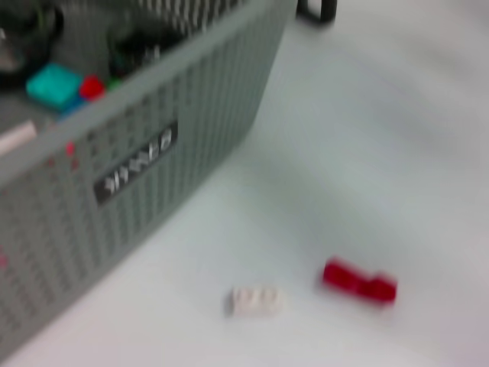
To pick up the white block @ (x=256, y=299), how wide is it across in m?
0.018 m.
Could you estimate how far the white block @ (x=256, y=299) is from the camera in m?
0.294 m.
